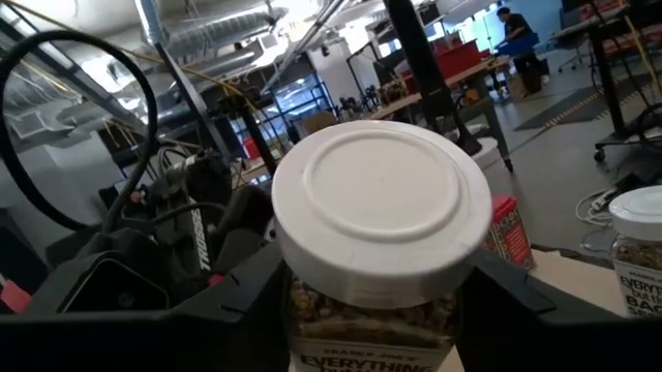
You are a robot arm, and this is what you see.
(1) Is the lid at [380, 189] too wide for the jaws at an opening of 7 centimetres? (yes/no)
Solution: no
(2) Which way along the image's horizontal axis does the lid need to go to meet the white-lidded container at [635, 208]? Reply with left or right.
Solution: right
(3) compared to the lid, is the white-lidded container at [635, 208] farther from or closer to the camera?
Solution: farther
